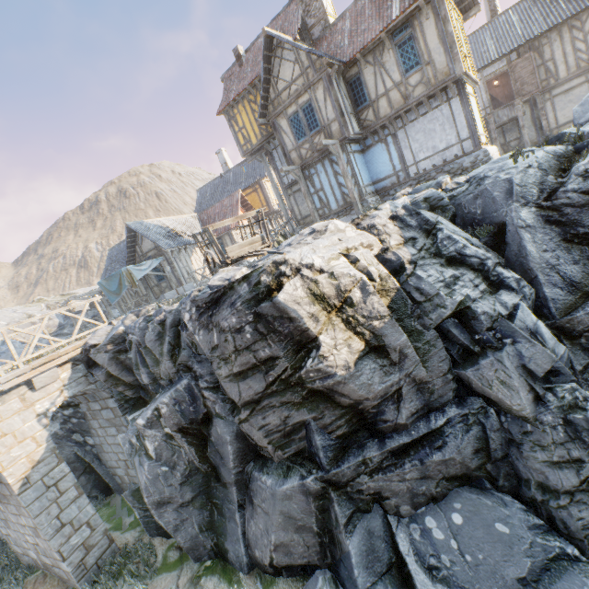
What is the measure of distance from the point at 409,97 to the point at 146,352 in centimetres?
1453

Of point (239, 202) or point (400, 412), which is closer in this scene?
point (400, 412)

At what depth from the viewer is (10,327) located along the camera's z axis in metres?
8.09

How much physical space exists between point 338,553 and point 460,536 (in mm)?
2572

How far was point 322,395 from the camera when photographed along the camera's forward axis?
640 centimetres

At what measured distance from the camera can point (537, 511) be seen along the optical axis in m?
5.80

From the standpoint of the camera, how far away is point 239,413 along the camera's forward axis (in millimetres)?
6602

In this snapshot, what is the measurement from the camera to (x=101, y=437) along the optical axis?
11.3 metres

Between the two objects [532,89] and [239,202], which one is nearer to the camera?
[532,89]

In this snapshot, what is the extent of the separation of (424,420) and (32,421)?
10250mm

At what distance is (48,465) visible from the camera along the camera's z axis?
8180 mm

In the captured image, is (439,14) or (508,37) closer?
(439,14)

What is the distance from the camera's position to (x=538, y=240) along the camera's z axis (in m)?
7.15

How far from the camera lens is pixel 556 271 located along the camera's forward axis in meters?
6.96

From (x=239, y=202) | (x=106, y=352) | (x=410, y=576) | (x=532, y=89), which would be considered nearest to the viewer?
(x=410, y=576)

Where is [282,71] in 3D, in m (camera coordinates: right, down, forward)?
(-0.62, -11.14, 14.70)

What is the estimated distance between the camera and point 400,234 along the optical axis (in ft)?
23.5

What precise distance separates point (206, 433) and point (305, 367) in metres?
3.33

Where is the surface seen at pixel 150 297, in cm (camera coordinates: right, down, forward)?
(-1155, 26, 2361)

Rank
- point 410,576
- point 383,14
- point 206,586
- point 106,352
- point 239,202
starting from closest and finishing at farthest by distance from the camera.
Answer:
point 410,576 < point 206,586 < point 106,352 < point 383,14 < point 239,202

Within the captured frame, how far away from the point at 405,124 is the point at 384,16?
4.27 meters

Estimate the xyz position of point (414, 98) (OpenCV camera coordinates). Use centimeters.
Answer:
(521, -849, 1278)

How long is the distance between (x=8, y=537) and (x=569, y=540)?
15.3 meters
